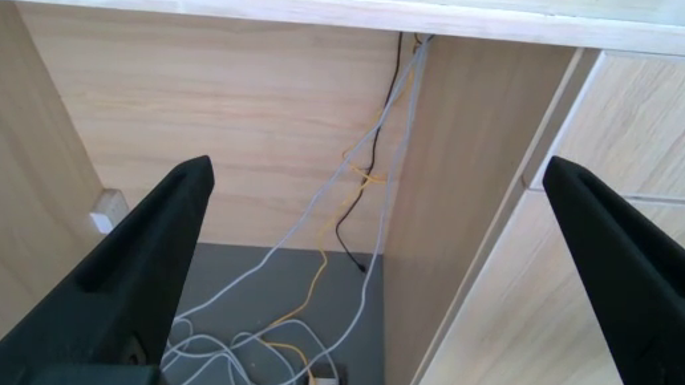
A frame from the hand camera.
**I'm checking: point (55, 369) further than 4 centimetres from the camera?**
yep

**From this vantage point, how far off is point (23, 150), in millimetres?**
About 812 millimetres.

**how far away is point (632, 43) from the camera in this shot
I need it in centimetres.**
Estimated at 28.2 centimetres.

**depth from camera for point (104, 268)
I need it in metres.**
Estimated at 0.087 metres.

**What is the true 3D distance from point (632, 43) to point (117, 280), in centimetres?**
32.2 centimetres or so.

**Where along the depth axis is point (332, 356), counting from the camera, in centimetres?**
It's about 105.5 centimetres away.

